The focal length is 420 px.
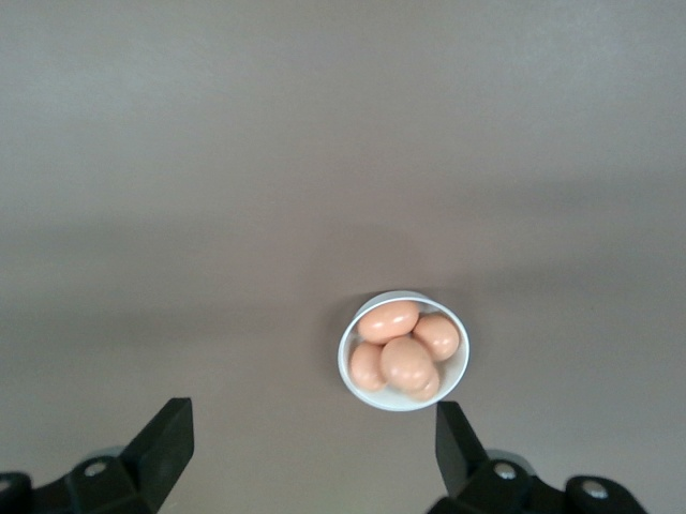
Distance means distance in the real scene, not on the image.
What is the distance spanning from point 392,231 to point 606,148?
204 mm

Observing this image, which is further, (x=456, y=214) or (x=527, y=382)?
(x=527, y=382)

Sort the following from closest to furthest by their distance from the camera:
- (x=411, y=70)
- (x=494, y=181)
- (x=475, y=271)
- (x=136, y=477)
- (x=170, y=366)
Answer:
(x=136, y=477) → (x=411, y=70) → (x=494, y=181) → (x=475, y=271) → (x=170, y=366)

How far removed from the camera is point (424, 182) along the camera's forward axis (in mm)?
377

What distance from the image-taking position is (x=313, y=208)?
0.384 m

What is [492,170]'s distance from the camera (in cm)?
37.4

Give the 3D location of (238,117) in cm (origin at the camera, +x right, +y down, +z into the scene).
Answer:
(-9.3, -12.2, 35.8)

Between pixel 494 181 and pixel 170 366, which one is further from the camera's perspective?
pixel 170 366

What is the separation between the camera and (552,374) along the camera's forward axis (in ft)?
1.448

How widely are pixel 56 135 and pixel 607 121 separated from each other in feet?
1.588

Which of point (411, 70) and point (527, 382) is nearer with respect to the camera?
point (411, 70)

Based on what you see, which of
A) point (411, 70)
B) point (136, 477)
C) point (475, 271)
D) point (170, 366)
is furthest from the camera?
point (170, 366)

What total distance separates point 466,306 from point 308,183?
0.198 metres

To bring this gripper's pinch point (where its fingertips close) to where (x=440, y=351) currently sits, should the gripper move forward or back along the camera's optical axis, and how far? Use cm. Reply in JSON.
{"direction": "forward", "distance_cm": 21.8}

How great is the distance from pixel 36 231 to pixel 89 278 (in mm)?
63

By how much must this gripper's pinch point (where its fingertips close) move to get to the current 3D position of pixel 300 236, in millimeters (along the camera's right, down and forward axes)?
(-32, -81, 228)

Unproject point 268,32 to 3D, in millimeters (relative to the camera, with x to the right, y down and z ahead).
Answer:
(-63, -185, 337)

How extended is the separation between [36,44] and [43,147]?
83 mm

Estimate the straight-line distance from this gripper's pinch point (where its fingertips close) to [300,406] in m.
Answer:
0.308

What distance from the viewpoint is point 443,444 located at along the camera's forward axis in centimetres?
13.7

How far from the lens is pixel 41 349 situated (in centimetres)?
42.7

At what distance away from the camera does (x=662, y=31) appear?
1.114ft

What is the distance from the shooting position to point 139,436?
0.399 feet

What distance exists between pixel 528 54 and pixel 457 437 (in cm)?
33.8

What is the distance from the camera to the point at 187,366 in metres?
0.435

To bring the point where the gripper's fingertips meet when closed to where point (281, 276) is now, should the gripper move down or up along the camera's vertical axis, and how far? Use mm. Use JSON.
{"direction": "up", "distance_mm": 42}

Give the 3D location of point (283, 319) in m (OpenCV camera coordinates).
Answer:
(-0.063, 0.062, 0.419)
